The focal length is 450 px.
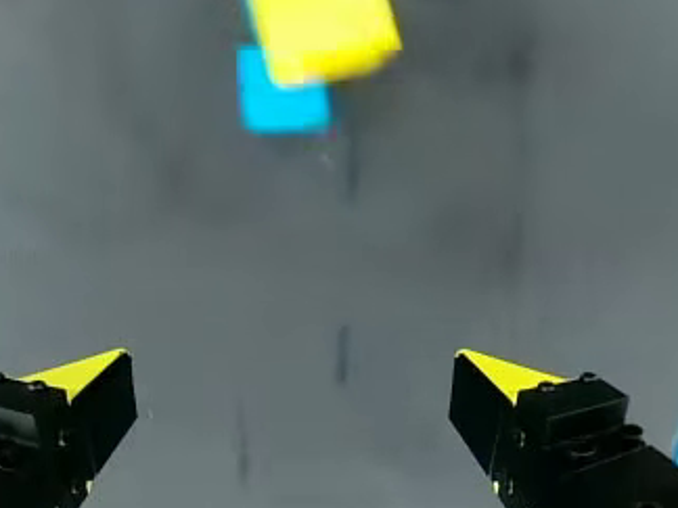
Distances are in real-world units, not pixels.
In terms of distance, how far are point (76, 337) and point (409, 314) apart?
157 millimetres

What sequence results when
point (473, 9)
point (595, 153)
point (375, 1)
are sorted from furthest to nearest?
point (595, 153)
point (473, 9)
point (375, 1)

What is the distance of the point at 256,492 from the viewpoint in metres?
0.208

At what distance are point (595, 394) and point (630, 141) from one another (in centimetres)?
19.4

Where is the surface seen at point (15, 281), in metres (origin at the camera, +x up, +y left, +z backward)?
(-0.018, 0.155, -0.173)

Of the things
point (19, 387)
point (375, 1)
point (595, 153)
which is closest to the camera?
point (19, 387)

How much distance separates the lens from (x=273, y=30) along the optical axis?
0.295ft

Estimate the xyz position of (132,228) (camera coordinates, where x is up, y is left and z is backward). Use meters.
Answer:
(0.009, 0.089, -0.178)

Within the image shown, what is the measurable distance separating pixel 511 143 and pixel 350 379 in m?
0.134

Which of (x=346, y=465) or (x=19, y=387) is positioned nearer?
(x=19, y=387)

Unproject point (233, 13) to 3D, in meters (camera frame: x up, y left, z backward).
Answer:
(0.104, 0.045, -0.168)

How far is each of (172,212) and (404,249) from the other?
10.2cm

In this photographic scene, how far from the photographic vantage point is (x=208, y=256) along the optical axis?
0.604 ft

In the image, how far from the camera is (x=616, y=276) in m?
0.215

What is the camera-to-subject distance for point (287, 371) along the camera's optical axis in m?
0.198

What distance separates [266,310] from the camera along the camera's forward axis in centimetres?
19.2

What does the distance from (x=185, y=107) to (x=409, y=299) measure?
130mm

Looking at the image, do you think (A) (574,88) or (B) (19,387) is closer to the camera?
(B) (19,387)

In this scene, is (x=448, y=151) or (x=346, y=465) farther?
(x=346, y=465)

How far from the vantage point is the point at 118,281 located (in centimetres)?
18.0

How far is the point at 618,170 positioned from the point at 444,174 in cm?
10.8

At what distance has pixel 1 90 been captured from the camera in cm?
15.6

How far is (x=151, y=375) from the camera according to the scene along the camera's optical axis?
190 mm
